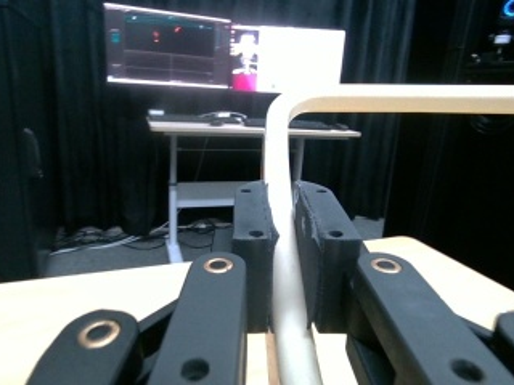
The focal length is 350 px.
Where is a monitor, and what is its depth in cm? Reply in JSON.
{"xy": [166, 45], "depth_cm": 169.7}
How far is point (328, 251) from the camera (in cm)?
7.4
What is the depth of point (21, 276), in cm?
137.4
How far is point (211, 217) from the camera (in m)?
2.34
